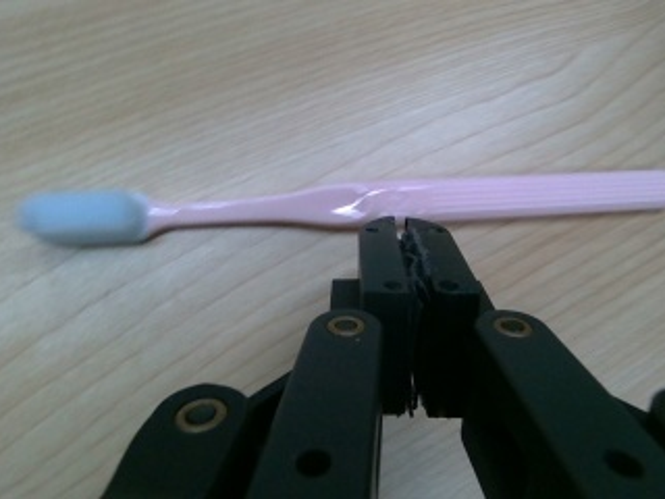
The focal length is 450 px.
The distance between the lens and the surface at column 254, row 150 is 12.9 centimetres.
Of the surface at column 63, row 456 and the surface at column 408, row 23, the more remote from the camera is the surface at column 408, row 23.
Seen from the camera, the surface at column 235, row 265 lies at a depth of 12.3 centimetres.
The camera is separated from the surface at column 109, row 204 by 11.7 centimetres.
The distance of the surface at column 63, row 456 from the surface at column 94, row 306 is about 3.6 centimetres.
The distance of the surface at column 235, row 265 from the surface at column 19, row 425 is about 6.3 centimetres.
The surface at column 94, row 306 sits 11.8 centimetres from the camera.
